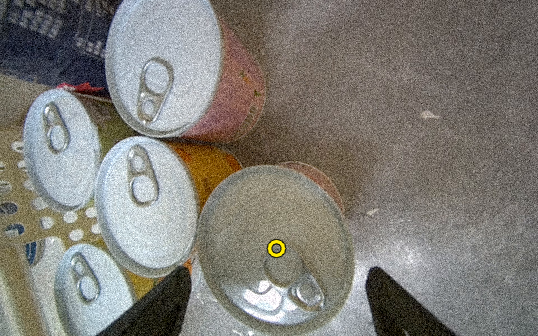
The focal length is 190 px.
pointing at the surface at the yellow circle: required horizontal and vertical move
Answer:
right 0.0 in / up 0.7 in
